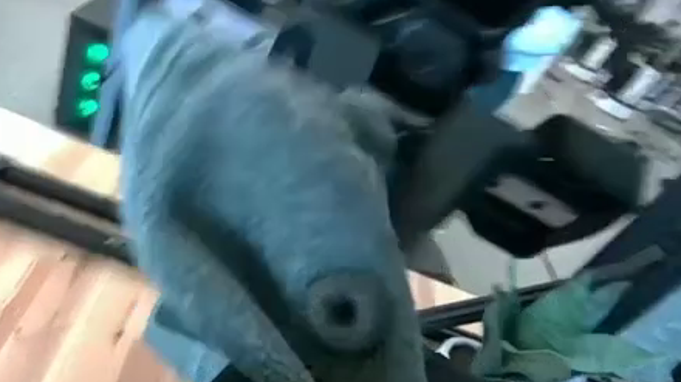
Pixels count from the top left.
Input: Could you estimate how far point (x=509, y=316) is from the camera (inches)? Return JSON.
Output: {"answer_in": 20.6}
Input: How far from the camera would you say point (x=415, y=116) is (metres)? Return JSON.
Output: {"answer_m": 0.188}
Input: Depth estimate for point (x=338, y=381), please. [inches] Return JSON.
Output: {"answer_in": 2.9}
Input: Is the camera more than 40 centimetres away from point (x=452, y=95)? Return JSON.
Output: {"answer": false}
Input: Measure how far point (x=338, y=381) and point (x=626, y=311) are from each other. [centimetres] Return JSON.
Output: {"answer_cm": 56.1}
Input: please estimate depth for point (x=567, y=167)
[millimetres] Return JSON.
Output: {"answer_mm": 186}
